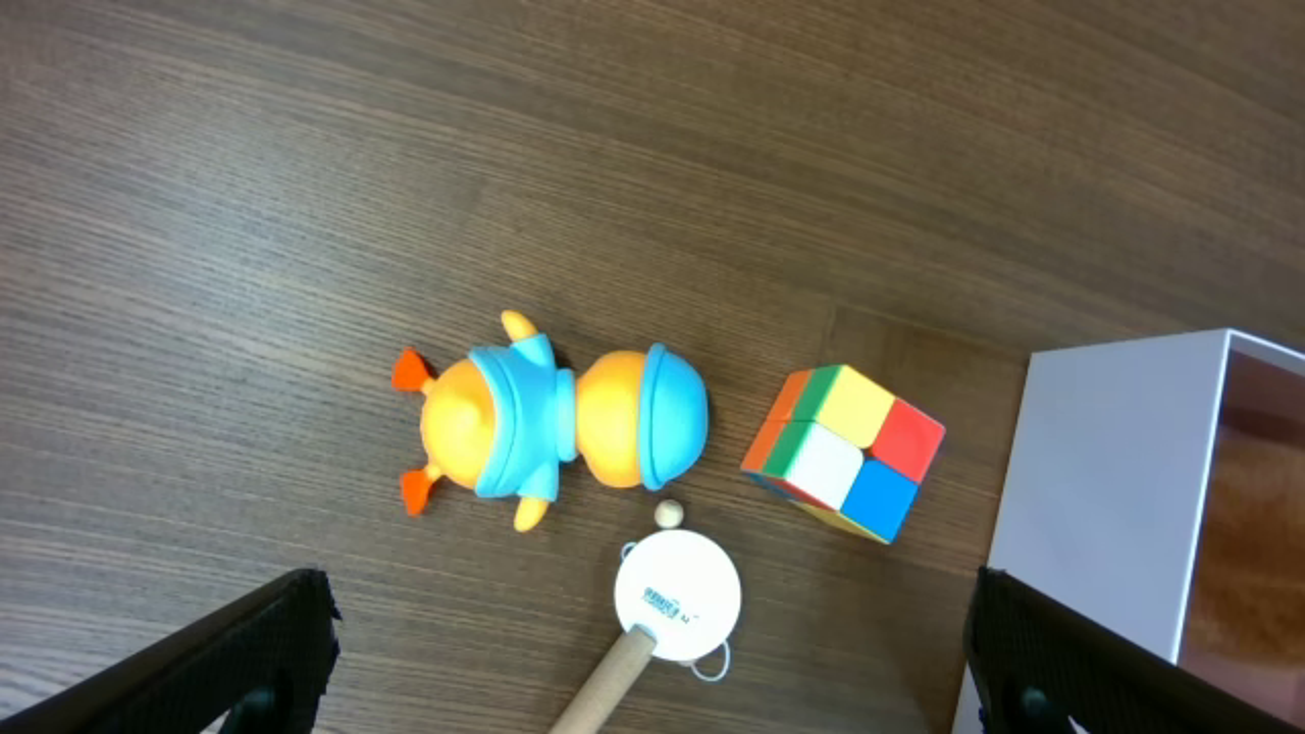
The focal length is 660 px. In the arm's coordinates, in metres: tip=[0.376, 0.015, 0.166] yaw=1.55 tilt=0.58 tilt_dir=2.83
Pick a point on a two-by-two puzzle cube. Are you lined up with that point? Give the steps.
Two-by-two puzzle cube: at (845, 447)
Spot straight below the gripper: (568, 493)
Error right in the picture ~ 0.097 m
Error up in the picture ~ 0.020 m
Picture right, in the arm's axes = (cos(yaw), sin(yaw)) = (cos(1.55), sin(1.55)) = (0.021, 1.000)
Picture up, in the arm's axes = (-sin(yaw), cos(yaw)) = (-1.000, 0.021)
Move = error right * picture right + error up * picture up = 0.097 * (0.021, 1.000) + 0.020 * (-1.000, 0.021) = (-0.018, 0.097) m
Goal = tip + move = (0.376, 0.015) + (-0.018, 0.097) = (0.358, 0.112) m
Length of the move = sqrt((-0.018)**2 + 0.097**2) = 0.099 m
Lined up (within 0.02 m)? 0.099 >= 0.02, so no
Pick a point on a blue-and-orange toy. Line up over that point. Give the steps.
Blue-and-orange toy: at (514, 414)
Spot straight below the gripper: (568, 493)
Error right in the picture ~ -0.022 m
Error up in the picture ~ 0.031 m
Picture right, in the arm's axes = (cos(yaw), sin(yaw)) = (cos(1.55), sin(1.55)) = (0.021, 1.000)
Picture up, in the arm's axes = (-sin(yaw), cos(yaw)) = (-1.000, 0.021)
Move = error right * picture right + error up * picture up = -0.022 * (0.021, 1.000) + 0.031 * (-1.000, 0.021) = (-0.031, -0.021) m
Goal = tip + move = (0.376, 0.015) + (-0.031, -0.021) = (0.345, -0.006) m
Length of the move = sqrt((-0.031)**2 + (-0.021)**2) = 0.037 m
Lined up to begin with (within 0.02 m)? 0.037 >= 0.02, so no
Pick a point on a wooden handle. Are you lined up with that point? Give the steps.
Wooden handle: at (614, 675)
Spot straight below the gripper: (568, 493)
Error right in the picture ~ 0.018 m
Error up in the picture ~ -0.069 m
Picture right, in the arm's axes = (cos(yaw), sin(yaw)) = (cos(1.55), sin(1.55)) = (0.021, 1.000)
Picture up, in the arm's axes = (-sin(yaw), cos(yaw)) = (-1.000, 0.021)
Move = error right * picture right + error up * picture up = 0.018 * (0.021, 1.000) + (-0.069) * (-1.000, 0.021) = (0.069, 0.017) m
Goal = tip + move = (0.376, 0.015) + (0.069, 0.017) = (0.445, 0.032) m
Length of the move = sqrt(0.069**2 + 0.017**2) = 0.071 m
Lined up (within 0.02 m)? 0.071 >= 0.02, so no
